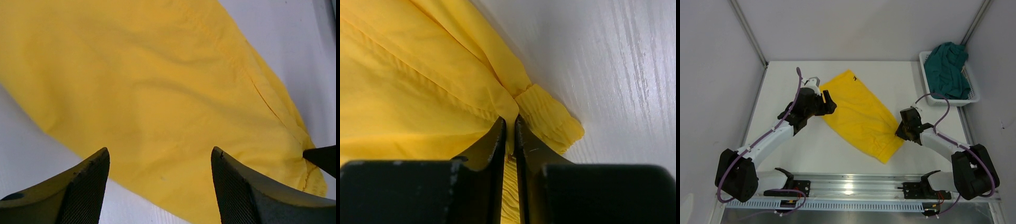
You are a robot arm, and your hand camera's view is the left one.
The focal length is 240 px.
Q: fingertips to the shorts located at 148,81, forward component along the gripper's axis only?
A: 14.9 centimetres
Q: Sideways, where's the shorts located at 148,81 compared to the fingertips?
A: left by 1.2 centimetres
